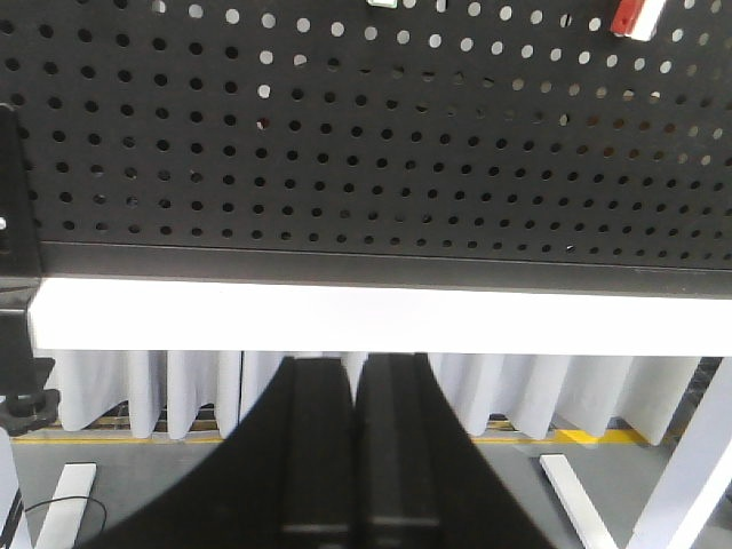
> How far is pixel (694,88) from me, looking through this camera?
30.7 centimeters.
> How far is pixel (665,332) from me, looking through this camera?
36.5 centimeters.
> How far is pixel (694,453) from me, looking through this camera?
57.2 centimeters.
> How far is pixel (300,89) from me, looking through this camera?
27.6 centimeters.
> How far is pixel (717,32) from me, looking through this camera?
29.4 centimeters.
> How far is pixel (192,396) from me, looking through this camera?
120.2 centimeters.
